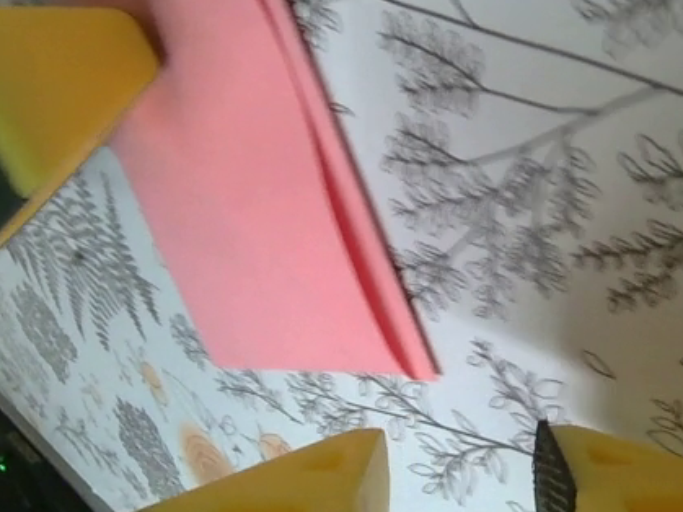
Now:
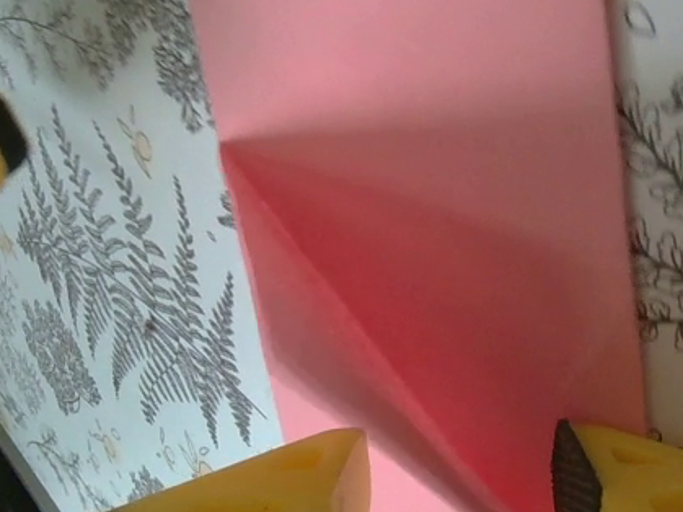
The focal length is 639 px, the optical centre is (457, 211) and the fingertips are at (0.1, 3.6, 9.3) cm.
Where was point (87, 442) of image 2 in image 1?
[82, 401]
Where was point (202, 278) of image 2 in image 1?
[92, 189]
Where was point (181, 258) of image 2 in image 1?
[76, 179]
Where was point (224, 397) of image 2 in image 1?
[135, 289]
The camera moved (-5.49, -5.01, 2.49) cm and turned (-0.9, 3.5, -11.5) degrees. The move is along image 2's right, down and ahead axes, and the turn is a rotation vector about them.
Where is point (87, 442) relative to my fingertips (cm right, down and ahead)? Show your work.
Match in image 1: (82, 401)
Lens distortion: small
Corrected for the turn = (82, 401) rotated by (0.9, -3.5, 11.5) degrees = (-2, 312)
Shift in y = 312 - 442 = -130 px
Pixels from centre = 312 - 211 = 101 px
Depth = (focal length * move down - pixels from centre * move ahead) / shift = (639 * (-5.01) - 101 * 2.49) / (-130) = (-3201.39 - 251.49) / (-130) = -3452.88 / (-130) = 26.6 cm
Right of the camera ~ -15.7 cm
Down from the camera ~ 9.7 cm
Offset = (right, down, depth) - fingertips = (-15.7, 9.7, 26.6) - (0.1, 3.6, 9.3) = (-15.8, 6.1, 17.3) cm
Between the fingers? no
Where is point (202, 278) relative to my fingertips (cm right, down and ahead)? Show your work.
Match in image 1: (92, 189)
Lens distortion: small
Corrected for the turn = (92, 189) rotated by (0.9, -3.5, 11.5) degrees = (51, 99)
Shift in y = 99 - 278 = -179 px
Pixels from centre = 99 - 211 = -112 px
Depth = (focal length * move down - pixels from centre * move ahead) / shift = (639 * (-5.01) - (-112) * 2.49) / (-179) = (-3201.39 - (-278.88)) / (-179) = -2922.51 / (-179) = 16.3 cm
Right of the camera = (x - centre x) * depth / focal length = (202 - 457) * 16.3 / 639 = -6.5 cm
Down from the camera = (y - centre y) * depth / focal length = (278 - 211) * 16.3 / 639 = 1.7 cm
Offset = (right, down, depth) - fingertips = (-6.5, 1.7, 16.3) - (0.1, 3.6, 9.3) = (-6.6, -1.9, 7.0) cm
Between the fingers? no
